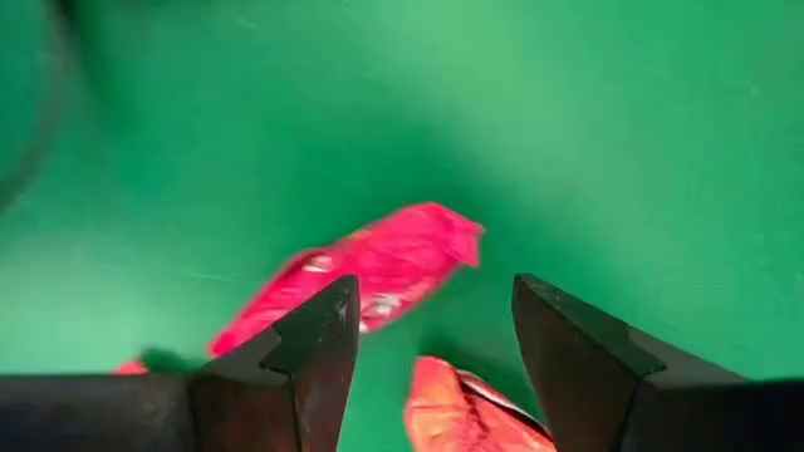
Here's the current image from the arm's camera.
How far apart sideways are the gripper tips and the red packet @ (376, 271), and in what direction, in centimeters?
1.8 centimeters left
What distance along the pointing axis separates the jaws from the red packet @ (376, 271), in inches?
0.5 inches
